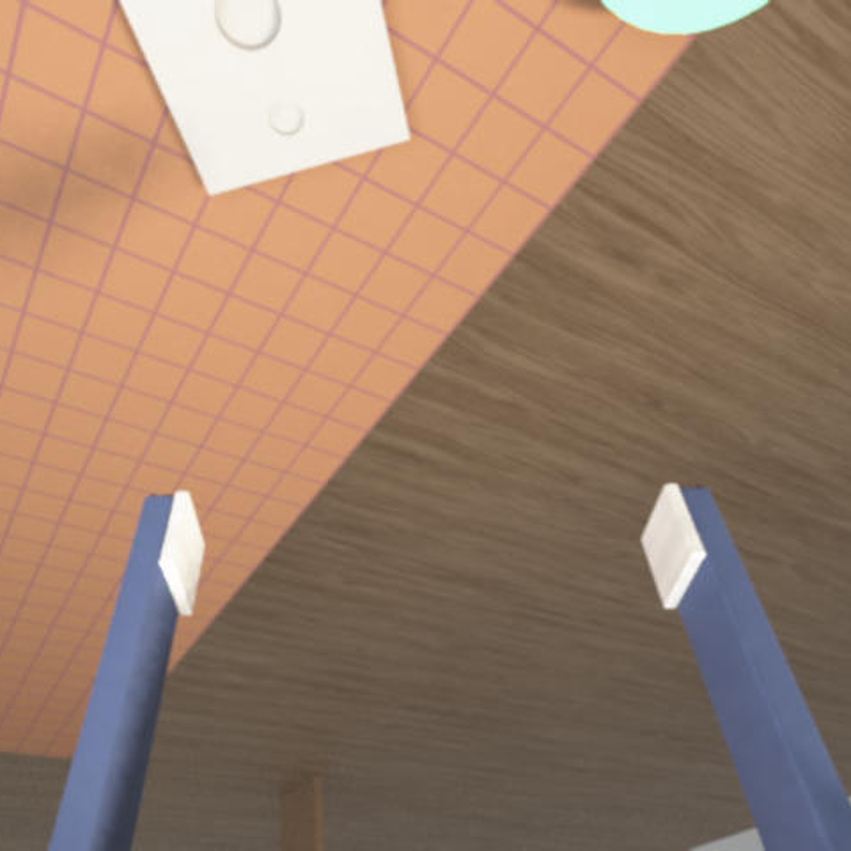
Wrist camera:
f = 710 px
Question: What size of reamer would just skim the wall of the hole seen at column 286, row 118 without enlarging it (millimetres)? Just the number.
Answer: 17

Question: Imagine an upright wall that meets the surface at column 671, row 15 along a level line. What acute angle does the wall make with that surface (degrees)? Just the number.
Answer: 90

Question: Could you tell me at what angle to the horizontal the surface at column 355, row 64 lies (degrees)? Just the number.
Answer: 0

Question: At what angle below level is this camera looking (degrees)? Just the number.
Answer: 42

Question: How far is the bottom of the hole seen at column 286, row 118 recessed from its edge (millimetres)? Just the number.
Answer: 4

